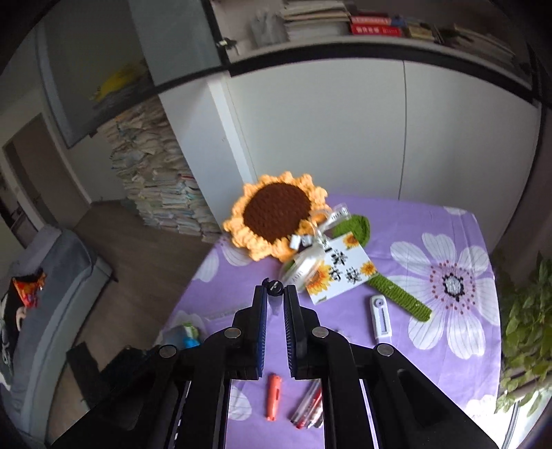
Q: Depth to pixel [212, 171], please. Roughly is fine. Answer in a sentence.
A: That's 747 mm.
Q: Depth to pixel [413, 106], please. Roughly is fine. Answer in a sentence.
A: That's 394 mm.
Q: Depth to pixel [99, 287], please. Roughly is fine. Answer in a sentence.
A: That's 1035 mm.
